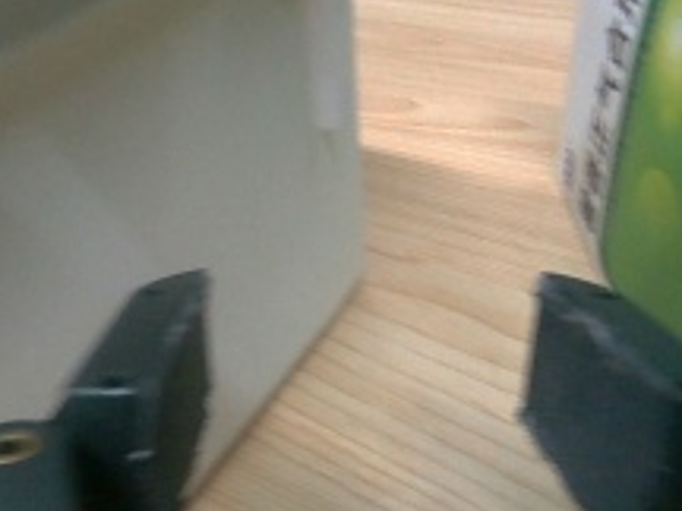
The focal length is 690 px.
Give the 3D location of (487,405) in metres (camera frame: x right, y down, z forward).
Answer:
(0.038, 0.040, 0.181)

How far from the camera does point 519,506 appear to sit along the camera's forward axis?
15.8 cm

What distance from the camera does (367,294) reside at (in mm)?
217

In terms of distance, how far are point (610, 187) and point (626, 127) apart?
21mm

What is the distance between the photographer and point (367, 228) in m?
0.243

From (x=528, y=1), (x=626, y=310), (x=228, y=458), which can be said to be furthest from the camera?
(x=528, y=1)

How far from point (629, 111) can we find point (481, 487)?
0.100 meters

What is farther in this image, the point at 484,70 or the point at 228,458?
the point at 484,70

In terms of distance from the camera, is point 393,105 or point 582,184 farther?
point 393,105

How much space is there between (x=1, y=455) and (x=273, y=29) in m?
0.100

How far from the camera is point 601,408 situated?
0.270 feet

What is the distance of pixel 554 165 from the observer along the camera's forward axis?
10.36 inches

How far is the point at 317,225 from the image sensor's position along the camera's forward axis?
0.588ft

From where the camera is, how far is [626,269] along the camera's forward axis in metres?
0.188

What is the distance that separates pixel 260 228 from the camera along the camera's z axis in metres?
0.156

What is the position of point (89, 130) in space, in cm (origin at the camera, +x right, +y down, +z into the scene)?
(-3.9, -1.9, 10.5)

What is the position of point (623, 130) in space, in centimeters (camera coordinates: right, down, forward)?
(7.3, -3.2, 18.3)

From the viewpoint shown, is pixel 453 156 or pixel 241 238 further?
pixel 453 156

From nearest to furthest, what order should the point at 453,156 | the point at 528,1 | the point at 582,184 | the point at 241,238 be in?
the point at 241,238
the point at 582,184
the point at 453,156
the point at 528,1

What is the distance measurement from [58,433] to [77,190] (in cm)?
5.1

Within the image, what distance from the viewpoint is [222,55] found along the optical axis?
12.7cm

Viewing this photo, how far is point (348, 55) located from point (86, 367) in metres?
0.116
